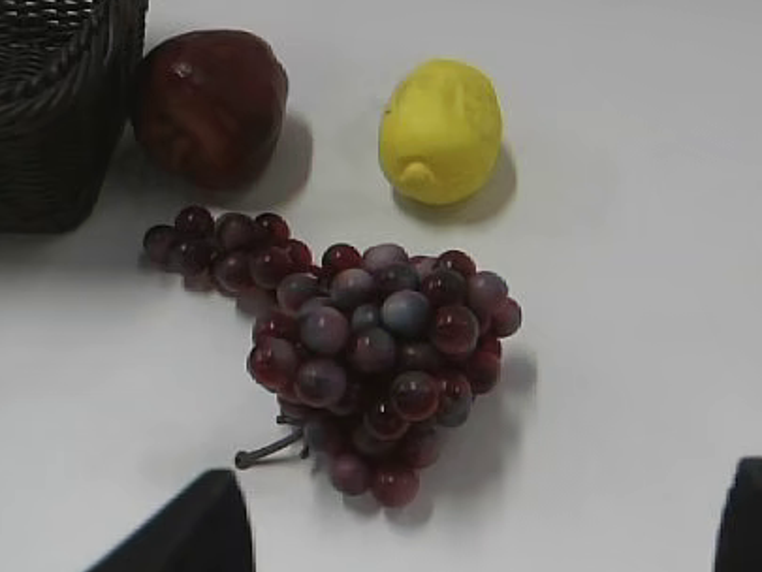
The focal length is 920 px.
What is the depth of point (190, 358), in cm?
41.5
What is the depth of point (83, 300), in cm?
43.3
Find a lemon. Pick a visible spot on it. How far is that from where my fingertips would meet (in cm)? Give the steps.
Where the fingertips would meet: pixel (492, 541), depth ≈ 12.1 cm
Lemon: pixel (443, 130), depth ≈ 44.2 cm
Ahead = object depth − fingertip depth = 44.2 − 12.1 = 32.1 cm
Right of the fingertips ≈ -2.7 cm
Down from the fingertips ≈ -12.9 cm
Distance = √(ahead² + right² + down²) = √(32.1² + (-2.7)² + (-12.9)²) = 34.7 cm
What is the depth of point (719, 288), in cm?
46.1
